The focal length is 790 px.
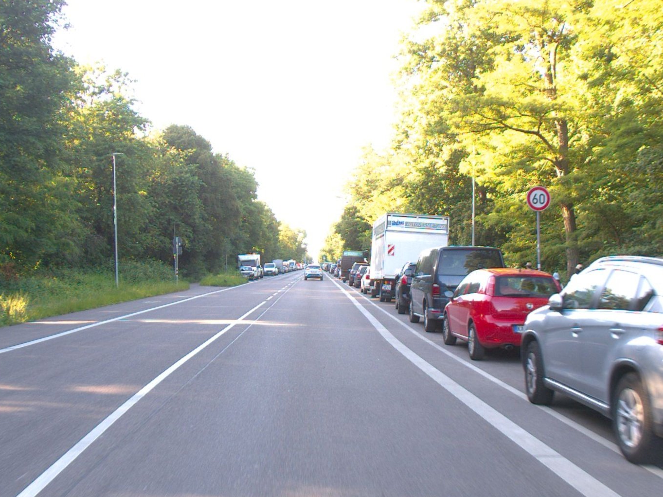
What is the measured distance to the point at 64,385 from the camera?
32.7 feet

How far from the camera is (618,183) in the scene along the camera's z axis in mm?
31951

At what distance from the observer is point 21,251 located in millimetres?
37888

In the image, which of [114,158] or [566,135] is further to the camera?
[114,158]

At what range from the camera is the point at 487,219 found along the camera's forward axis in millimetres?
41174

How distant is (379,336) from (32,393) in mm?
9229

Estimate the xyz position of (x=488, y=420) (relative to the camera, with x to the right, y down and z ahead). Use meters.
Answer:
(1.59, 1.67, 8.00)

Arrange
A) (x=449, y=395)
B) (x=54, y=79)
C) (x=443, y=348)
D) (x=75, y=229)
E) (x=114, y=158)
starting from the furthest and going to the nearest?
1. (x=114, y=158)
2. (x=75, y=229)
3. (x=54, y=79)
4. (x=443, y=348)
5. (x=449, y=395)

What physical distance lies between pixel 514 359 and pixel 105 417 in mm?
7907

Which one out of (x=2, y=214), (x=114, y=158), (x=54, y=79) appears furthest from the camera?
(x=114, y=158)

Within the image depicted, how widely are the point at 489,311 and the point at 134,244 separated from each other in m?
51.5

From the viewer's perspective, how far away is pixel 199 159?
7712 cm

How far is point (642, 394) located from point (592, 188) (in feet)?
82.1

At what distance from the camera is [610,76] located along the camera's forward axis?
2181 centimetres

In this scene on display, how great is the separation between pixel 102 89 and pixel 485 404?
56.0m

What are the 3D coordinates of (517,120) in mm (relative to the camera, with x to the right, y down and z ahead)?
(8031, -5257, 34264)

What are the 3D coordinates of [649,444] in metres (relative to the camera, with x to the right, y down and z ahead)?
(2.46, 1.44, 6.15)

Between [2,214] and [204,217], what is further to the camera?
[204,217]

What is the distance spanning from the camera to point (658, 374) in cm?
601

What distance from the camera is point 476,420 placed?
315 inches

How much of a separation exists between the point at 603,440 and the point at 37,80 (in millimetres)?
28524

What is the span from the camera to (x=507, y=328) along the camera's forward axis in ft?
41.8
